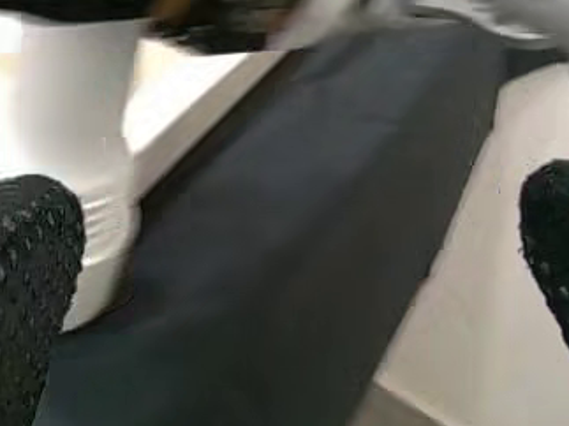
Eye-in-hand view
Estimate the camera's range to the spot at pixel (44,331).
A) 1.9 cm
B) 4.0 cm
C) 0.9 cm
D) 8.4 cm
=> D
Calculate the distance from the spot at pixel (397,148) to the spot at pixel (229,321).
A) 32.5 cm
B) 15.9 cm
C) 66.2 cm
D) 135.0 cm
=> B
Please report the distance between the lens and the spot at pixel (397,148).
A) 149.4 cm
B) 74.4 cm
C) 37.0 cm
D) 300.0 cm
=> C
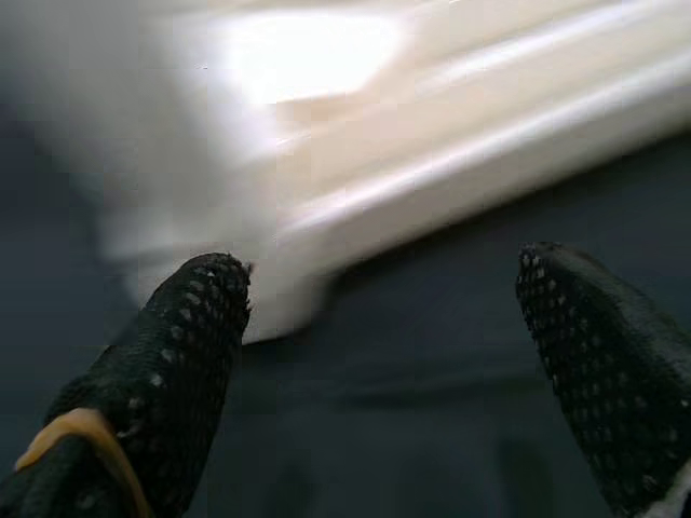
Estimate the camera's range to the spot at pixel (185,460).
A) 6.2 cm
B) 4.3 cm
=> A
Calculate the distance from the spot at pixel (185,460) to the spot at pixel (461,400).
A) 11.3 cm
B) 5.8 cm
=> A
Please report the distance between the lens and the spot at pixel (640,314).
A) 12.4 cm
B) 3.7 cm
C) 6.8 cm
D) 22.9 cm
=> C
